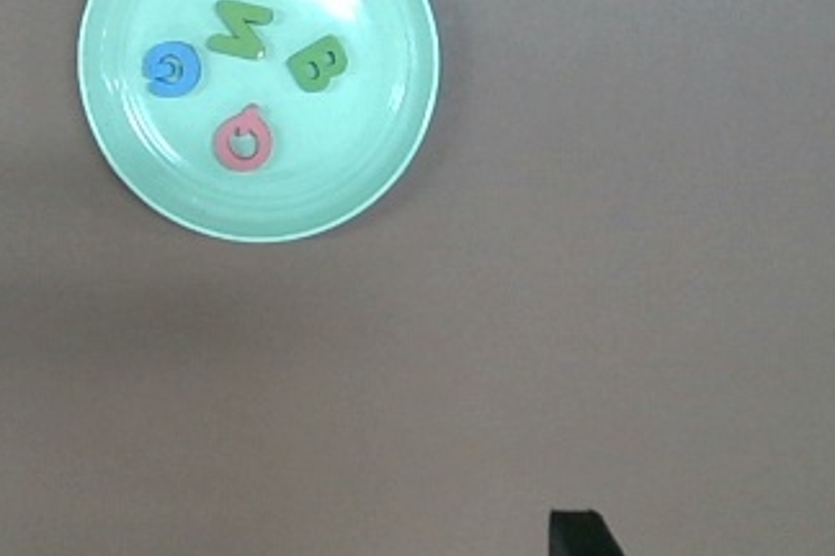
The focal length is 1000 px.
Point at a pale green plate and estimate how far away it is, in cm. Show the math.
Position in the image: (259, 47)
Edges: (78, 61), (436, 61)
Apparent size = 436 - 78 = 358 px
Actual size ≈ 19.9 cm
Depth = focal length × actual size / apparent size = 1000 × 19.9 / 358 = 55.6 cm
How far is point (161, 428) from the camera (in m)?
0.605
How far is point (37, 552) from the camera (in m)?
0.618
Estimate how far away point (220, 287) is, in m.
0.592
